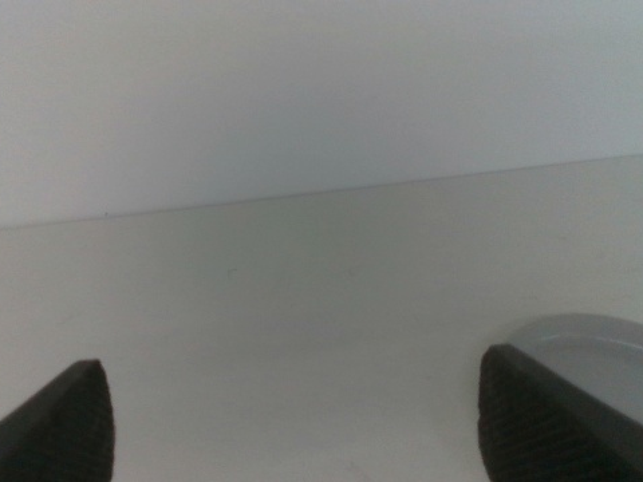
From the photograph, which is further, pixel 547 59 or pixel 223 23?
pixel 547 59

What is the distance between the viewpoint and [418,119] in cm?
66.2

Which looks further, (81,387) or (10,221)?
(10,221)

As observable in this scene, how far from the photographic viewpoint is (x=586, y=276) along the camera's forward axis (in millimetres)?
596

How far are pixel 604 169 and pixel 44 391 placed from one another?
779 mm

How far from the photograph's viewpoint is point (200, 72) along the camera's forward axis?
1.918 feet

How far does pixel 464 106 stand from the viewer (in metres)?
0.66

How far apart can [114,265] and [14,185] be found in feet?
0.45

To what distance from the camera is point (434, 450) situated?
0.43m

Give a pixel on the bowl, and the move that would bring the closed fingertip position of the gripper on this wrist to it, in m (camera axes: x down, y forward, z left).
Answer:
(635, 368), offset (0.072, 0.378, -0.251)

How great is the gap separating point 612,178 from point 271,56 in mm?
436

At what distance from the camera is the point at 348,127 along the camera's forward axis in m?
0.65

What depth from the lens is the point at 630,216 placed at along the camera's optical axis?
2.231 ft

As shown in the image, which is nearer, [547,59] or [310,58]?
[310,58]

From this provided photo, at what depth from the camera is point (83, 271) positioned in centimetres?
57.2

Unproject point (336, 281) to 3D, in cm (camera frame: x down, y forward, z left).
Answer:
(3.8, 57.1, -1.4)

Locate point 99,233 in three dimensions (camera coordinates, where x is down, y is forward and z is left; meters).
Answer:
(-0.008, 0.623, 0.232)
